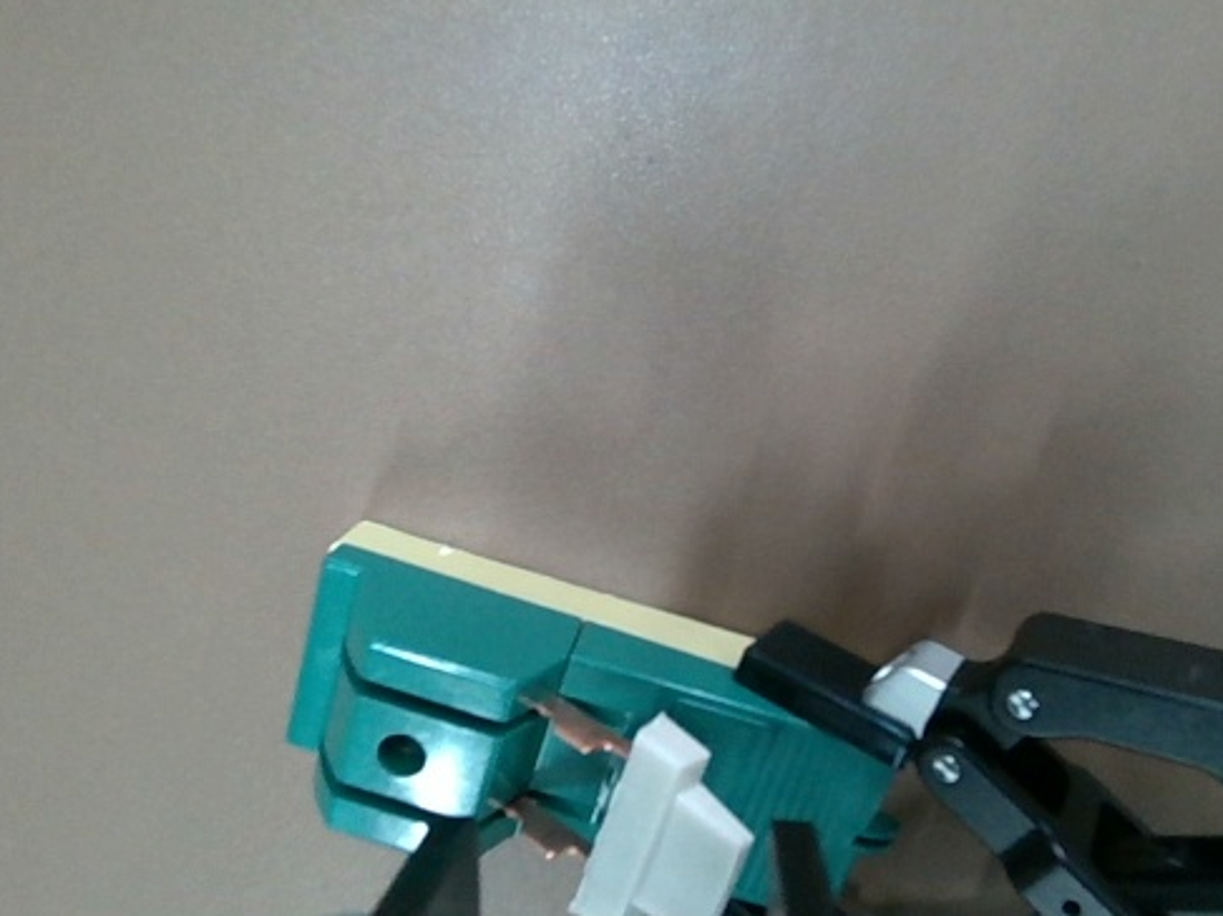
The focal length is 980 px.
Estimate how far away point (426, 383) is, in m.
0.20
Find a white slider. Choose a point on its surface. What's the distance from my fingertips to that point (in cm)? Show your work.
Where the fingertips would meet: pixel (629, 874), depth ≈ 16.4 cm
White slider: pixel (658, 834), depth ≈ 16.6 cm
Forward = object depth − fingertip depth = 16.6 − 16.4 = 0.2 cm
Right of the fingertips ≈ 0.5 cm
Down from the fingertips ≈ -0.6 cm
Total distance = √(forward² + right² + down²) = √(0.2² + 0.5² + (-0.6)²) = 0.8 cm
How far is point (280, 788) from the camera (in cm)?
22.9
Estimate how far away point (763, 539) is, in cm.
20.7
